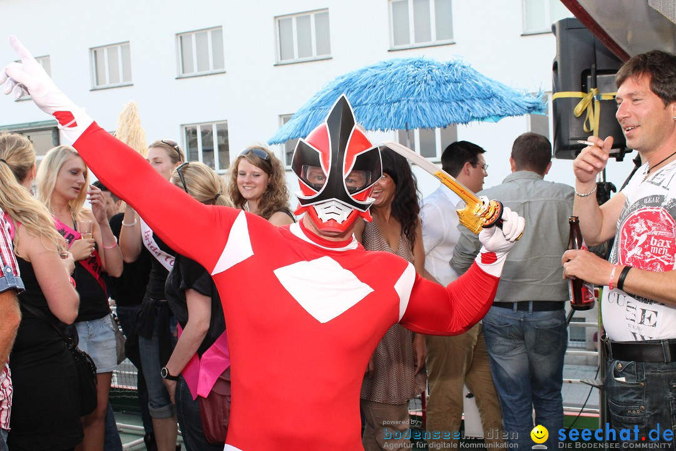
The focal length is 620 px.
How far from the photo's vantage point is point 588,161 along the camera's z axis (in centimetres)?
269

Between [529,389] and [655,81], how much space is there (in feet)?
6.77

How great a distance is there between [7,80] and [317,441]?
1600mm

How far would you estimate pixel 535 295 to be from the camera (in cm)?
374

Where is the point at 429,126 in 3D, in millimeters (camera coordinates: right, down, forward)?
(708, -771, 4848)

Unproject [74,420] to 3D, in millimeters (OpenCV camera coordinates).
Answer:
(-1224, 904, 2893)

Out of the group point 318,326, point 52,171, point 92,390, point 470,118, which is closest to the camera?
point 318,326

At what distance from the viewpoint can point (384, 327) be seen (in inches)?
88.2

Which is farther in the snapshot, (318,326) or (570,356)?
(570,356)

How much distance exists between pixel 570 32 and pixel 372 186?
2.01 metres

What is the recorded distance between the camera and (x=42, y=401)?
9.16 feet

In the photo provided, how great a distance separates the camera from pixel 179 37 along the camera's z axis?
1588cm

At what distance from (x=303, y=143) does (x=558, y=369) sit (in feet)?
7.98

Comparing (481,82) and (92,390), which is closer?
(92,390)

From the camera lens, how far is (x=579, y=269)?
8.28ft

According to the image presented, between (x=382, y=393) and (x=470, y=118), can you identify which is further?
(x=470, y=118)

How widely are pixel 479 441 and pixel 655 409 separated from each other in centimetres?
233

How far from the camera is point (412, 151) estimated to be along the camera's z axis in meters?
2.20

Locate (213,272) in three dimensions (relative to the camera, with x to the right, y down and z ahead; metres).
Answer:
(-0.44, 0.16, 2.19)

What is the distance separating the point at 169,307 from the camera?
353 cm

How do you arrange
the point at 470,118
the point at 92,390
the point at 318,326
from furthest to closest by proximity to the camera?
the point at 470,118 > the point at 92,390 > the point at 318,326

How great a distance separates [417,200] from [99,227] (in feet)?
6.81

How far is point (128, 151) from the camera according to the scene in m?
2.07
